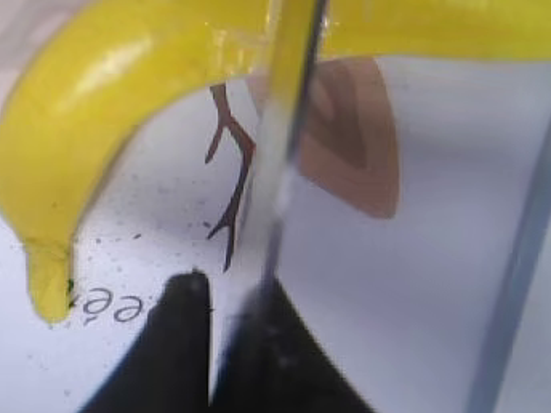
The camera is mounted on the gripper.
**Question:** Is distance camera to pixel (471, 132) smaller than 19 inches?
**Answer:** yep

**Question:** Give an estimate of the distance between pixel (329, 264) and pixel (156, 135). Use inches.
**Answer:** Best guess: 2.5 inches.

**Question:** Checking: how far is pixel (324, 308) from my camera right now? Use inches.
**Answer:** It's roughly 9.5 inches from the lens.

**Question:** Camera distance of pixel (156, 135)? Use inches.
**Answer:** Roughly 8.9 inches.

